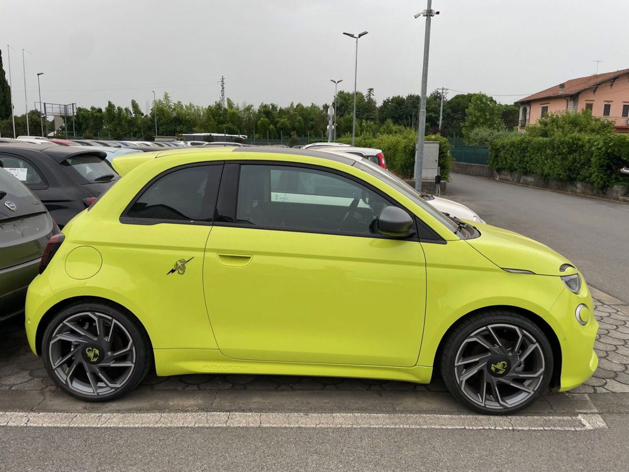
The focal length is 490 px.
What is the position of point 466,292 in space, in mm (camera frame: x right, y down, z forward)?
(928, 348, 2996)

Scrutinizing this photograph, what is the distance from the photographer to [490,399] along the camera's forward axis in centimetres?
320

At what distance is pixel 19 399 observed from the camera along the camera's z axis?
3330 mm

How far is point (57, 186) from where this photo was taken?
5816 mm

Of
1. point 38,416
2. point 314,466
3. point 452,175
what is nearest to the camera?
point 314,466

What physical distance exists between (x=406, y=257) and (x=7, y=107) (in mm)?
70426

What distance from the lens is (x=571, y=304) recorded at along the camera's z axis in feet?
10.0

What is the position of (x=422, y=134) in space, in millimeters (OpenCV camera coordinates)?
(3337, -3123, 15180)

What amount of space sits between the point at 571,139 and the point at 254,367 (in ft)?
62.3

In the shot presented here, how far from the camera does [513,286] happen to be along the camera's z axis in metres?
3.01

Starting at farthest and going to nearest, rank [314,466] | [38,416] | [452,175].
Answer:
1. [452,175]
2. [38,416]
3. [314,466]

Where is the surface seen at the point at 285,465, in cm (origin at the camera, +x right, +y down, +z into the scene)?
(-16, 124, 265)

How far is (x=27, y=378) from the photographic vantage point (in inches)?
144

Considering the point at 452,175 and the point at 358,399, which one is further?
the point at 452,175

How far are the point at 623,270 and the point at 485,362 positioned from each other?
531cm

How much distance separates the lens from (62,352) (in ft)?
10.8

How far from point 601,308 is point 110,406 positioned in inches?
198

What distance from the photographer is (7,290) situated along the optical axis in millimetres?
3660

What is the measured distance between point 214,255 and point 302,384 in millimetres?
1229

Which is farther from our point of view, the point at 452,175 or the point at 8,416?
the point at 452,175

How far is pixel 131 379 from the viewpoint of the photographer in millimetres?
3256

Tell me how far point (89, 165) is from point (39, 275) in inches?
137
